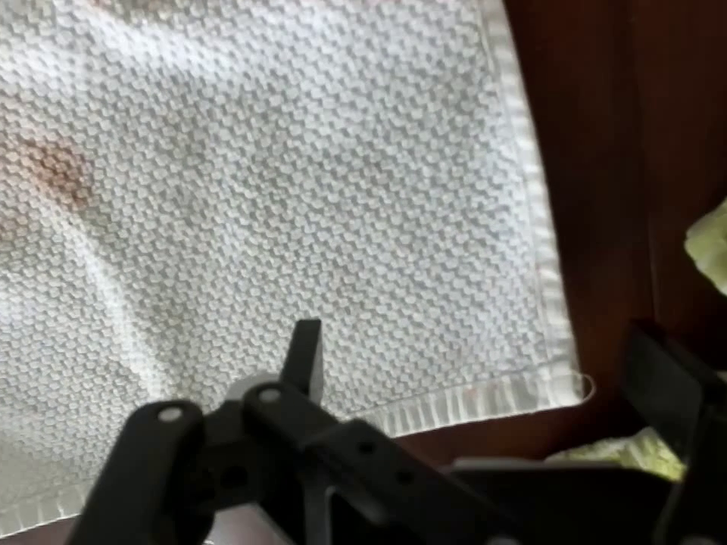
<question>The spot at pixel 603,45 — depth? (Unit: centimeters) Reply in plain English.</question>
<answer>The spot at pixel 603,45 appears at a camera distance of 16.0 centimeters.</answer>
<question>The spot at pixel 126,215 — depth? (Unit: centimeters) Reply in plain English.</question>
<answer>The spot at pixel 126,215 appears at a camera distance of 19.4 centimeters.</answer>
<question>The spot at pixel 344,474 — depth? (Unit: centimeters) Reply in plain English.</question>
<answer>The spot at pixel 344,474 appears at a camera distance of 8.6 centimeters.</answer>
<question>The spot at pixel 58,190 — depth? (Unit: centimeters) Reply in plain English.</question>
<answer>The spot at pixel 58,190 appears at a camera distance of 19.6 centimeters.</answer>
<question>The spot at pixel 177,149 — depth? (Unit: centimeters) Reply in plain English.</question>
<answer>The spot at pixel 177,149 appears at a camera distance of 18.4 centimeters.</answer>
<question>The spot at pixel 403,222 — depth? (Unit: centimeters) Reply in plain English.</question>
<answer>The spot at pixel 403,222 appears at a camera distance of 18.4 centimeters.</answer>
